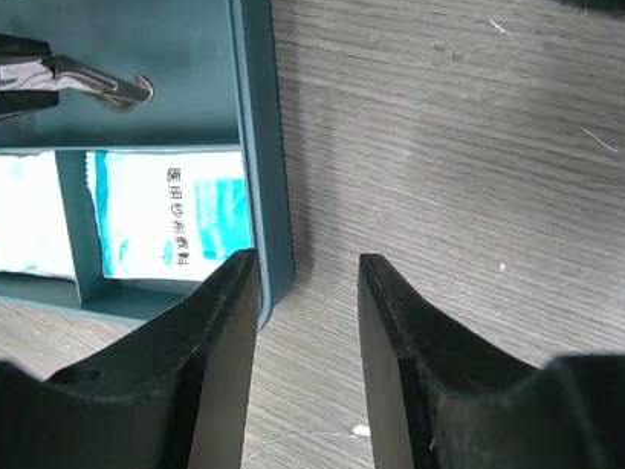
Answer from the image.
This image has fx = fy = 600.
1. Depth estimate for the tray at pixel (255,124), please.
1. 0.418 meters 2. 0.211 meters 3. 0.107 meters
2. 0.211 meters
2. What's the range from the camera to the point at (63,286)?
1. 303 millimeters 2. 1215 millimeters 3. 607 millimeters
1. 303 millimeters
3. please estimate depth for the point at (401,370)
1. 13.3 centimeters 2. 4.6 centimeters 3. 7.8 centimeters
3. 7.8 centimeters
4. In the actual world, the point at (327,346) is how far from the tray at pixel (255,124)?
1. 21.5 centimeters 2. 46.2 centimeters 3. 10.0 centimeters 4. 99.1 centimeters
3. 10.0 centimeters
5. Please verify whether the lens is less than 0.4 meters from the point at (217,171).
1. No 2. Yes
2. Yes
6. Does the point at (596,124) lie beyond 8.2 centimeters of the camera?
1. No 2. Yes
2. Yes
